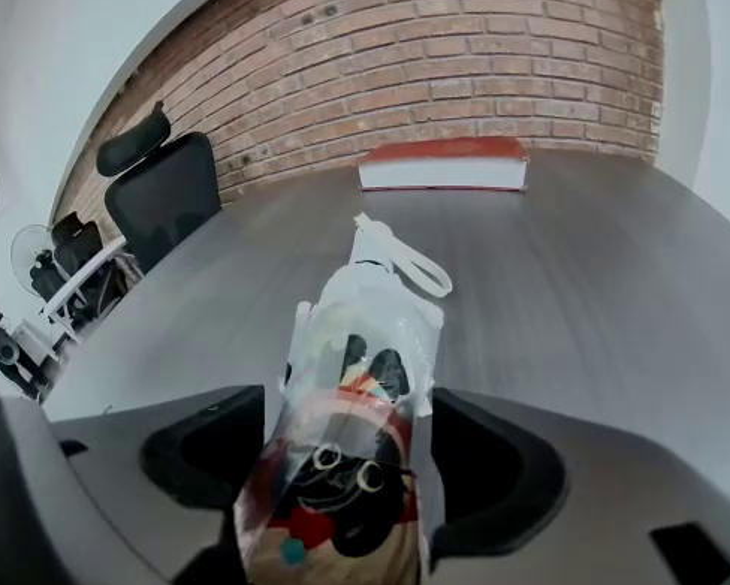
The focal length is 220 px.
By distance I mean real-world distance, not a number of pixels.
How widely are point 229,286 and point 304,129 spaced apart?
65.6 centimetres

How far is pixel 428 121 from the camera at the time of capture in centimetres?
56.5

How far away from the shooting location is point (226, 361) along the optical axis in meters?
0.178

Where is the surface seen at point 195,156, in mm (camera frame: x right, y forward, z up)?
(-565, 564, 451)

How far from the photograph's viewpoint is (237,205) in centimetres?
56.5

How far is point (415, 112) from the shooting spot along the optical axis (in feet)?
1.817

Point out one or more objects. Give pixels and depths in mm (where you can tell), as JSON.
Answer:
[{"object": "brick wall", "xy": [471, 33]}, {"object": "black chair", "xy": [166, 190], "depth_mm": 593}, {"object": "umbrella", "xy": [347, 400]}, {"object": "red book", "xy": [443, 163], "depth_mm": 311}]

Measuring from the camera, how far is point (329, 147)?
0.670 m

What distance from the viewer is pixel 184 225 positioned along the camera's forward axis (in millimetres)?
666

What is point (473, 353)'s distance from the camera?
0.145 m

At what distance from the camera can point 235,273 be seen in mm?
287

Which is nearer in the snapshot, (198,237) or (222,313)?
(222,313)

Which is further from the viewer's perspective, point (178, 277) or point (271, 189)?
point (271, 189)

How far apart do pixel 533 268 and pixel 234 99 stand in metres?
0.981

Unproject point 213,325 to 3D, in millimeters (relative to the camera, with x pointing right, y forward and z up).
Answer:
(-165, 217, -38)

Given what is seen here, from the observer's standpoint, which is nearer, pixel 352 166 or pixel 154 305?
pixel 154 305

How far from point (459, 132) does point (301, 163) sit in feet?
1.788

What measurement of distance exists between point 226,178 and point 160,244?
390 mm
